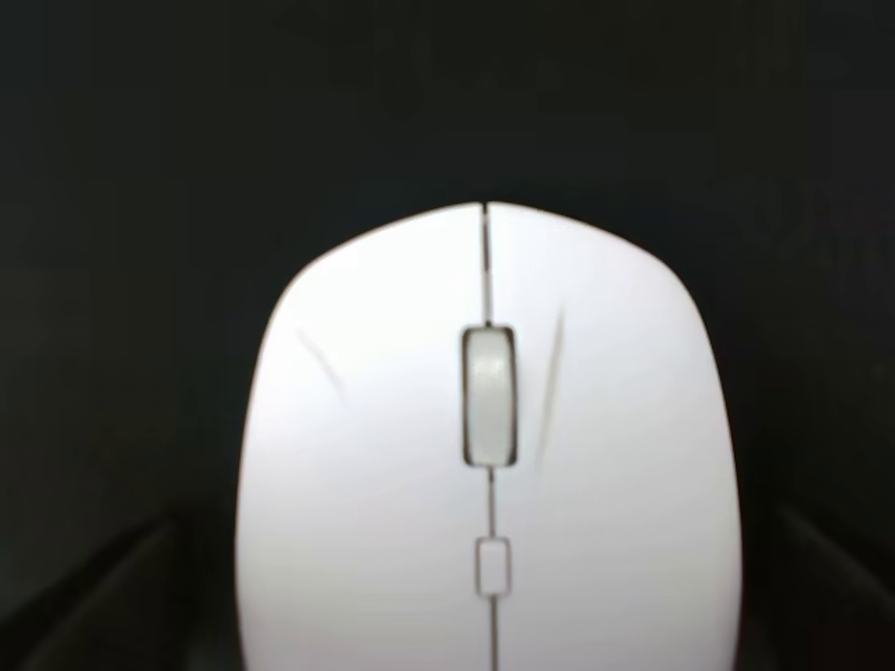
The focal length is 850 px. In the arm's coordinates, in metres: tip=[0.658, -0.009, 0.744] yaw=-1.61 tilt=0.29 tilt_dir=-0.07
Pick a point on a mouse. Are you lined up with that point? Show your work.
Mouse: pixel (490, 463)
Spot straight below the gripper: (468, 548)
Offset right in the image ≈ 0.001 m
Offset up in the image ≈ 0.017 m
Image right, in the arm's axes = (cos(yaw), sin(yaw)) = (cos(-1.61), sin(-1.61)) = (-0.039, -0.999)
Image up, in the arm's axes = (-sin(yaw), cos(yaw)) = (0.999, -0.039)
Move = offset right × image right + offset up × image up = 0.001 × (-0.039, -0.999) + 0.017 × (0.999, -0.039) = (0.017, -0.002) m
New position = tip + move = (0.658, -0.009) + (0.017, -0.002) = (0.675, -0.011) m
Length of the move = √(0.017² + (-0.002)²) = 0.017 m
Lined up (within 0.02 m)? 0.017 < 0.02, so yes
